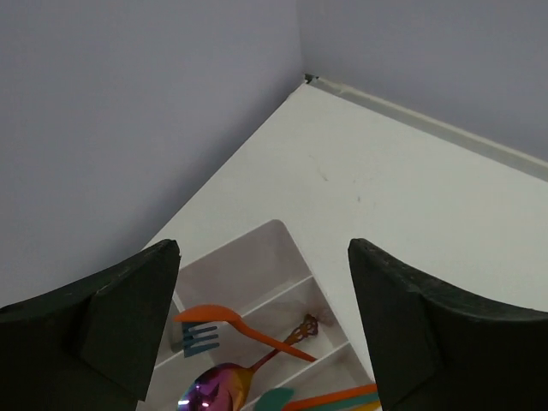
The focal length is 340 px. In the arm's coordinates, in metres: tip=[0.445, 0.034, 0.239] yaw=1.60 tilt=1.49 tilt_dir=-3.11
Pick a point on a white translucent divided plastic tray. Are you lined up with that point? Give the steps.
White translucent divided plastic tray: pixel (257, 248)
Going straight down, the gripper lands at: (294, 345)
Error right in the image ~ -0.022 m
Error up in the image ~ 0.057 m
Image right, in the arm's axes = (cos(yaw), sin(yaw)) = (cos(1.60), sin(1.60)) = (-0.029, 1.000)
Image up, in the arm's axes = (-sin(yaw), cos(yaw)) = (-1.000, -0.029)
Move = error right * image right + error up * image up = -0.022 * (-0.029, 1.000) + 0.057 * (-1.000, -0.029) = (-0.056, -0.024) m
New position = tip + move = (0.445, 0.034) + (-0.056, -0.024) = (0.389, 0.010) m
Length of the move = sqrt((-0.056)**2 + (-0.024)**2) = 0.061 m
Lined up (within 0.02 m)? 0.061 >= 0.02, so no
